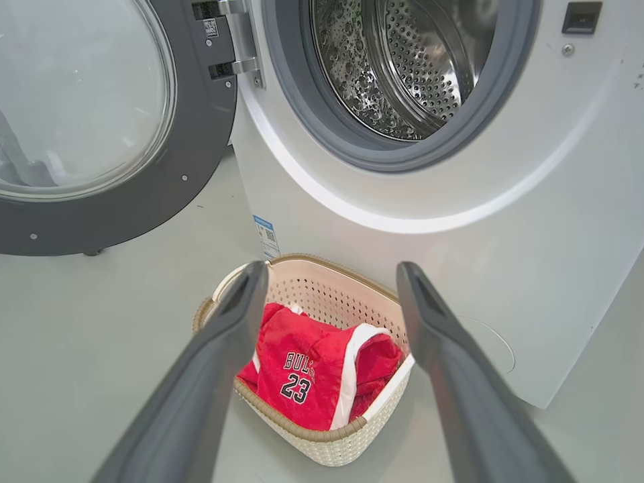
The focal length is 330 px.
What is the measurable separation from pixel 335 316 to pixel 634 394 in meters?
0.42

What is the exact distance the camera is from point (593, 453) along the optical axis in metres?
0.35

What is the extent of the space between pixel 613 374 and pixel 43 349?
0.97 m

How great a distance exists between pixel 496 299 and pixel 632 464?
0.25 meters

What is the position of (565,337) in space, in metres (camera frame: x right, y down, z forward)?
(0.256, 0.101, 0.332)

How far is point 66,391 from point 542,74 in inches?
29.94

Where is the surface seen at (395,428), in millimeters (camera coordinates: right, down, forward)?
(99, 254, 420)

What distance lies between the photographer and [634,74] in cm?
21.7

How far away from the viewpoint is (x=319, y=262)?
1.654 feet

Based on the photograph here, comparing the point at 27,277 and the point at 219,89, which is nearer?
the point at 219,89

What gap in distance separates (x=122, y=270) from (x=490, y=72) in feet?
2.80

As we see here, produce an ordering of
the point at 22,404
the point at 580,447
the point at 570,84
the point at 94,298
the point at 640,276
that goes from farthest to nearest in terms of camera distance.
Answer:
the point at 94,298
the point at 640,276
the point at 22,404
the point at 580,447
the point at 570,84

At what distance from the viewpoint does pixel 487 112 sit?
304 millimetres

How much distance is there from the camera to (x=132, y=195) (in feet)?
1.41

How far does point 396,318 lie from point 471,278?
4.55 inches

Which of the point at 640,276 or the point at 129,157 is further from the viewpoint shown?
the point at 640,276

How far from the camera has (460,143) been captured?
1.102 feet

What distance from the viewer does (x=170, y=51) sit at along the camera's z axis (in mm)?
397

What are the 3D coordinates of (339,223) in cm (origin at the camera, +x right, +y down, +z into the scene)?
(2.4, -2.5, 48.2)

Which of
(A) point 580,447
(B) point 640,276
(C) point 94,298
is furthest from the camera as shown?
(C) point 94,298

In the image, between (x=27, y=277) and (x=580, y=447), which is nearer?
(x=580, y=447)

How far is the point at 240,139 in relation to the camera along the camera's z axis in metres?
0.56

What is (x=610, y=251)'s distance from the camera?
269 mm
